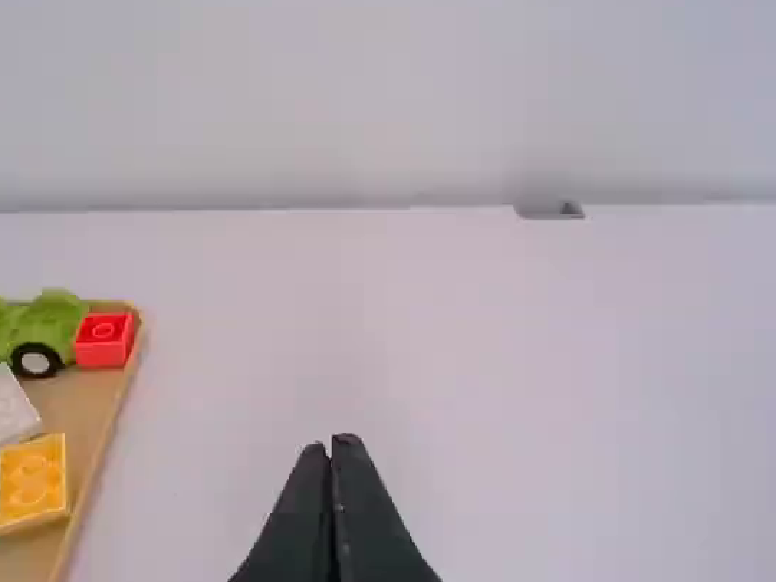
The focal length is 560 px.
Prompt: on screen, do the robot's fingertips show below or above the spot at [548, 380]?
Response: below

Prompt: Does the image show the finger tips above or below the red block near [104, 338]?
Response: below

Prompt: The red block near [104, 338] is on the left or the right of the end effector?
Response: left

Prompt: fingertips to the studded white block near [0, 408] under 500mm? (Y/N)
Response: Y

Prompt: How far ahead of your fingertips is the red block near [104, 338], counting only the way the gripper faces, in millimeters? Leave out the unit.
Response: 236

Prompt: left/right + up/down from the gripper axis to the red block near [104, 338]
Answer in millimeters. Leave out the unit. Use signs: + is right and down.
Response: (-148, 130)

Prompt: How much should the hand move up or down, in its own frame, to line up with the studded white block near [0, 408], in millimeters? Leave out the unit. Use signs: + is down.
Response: 144

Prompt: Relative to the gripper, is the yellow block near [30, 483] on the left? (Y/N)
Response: Y

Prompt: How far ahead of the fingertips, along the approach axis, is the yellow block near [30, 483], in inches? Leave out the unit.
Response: 5.0

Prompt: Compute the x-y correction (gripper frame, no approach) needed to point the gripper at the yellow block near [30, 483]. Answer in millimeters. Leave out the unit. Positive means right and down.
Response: (-146, 142)

